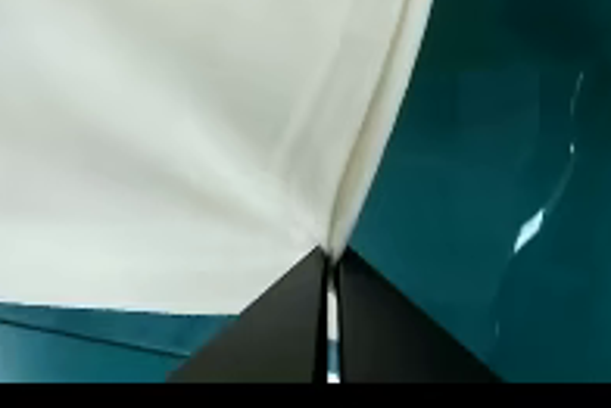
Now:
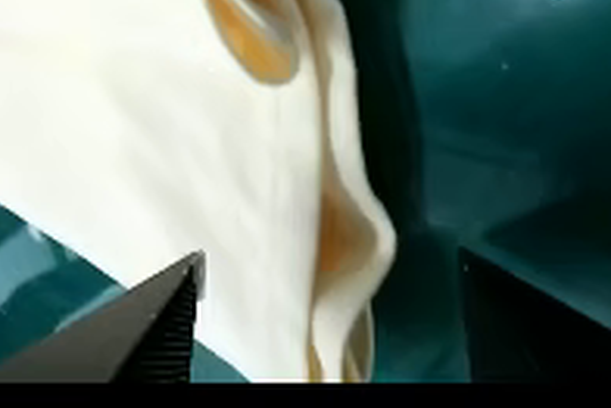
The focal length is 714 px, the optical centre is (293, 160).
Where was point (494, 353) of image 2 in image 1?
on the gripper
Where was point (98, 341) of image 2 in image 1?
on the gripper
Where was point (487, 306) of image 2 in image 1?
on the gripper
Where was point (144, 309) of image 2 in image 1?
on the gripper
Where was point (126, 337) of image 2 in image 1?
on the gripper
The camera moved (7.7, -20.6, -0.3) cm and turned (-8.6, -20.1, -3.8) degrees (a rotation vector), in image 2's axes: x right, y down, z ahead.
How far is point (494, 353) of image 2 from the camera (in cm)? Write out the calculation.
Same point in image 1: it moves with the camera, so can't triangulate
Depth ~ 14.8 cm
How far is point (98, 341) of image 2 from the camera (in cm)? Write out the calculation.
Same point in image 1: it moves with the camera, so can't triangulate
Depth ~ 11.6 cm
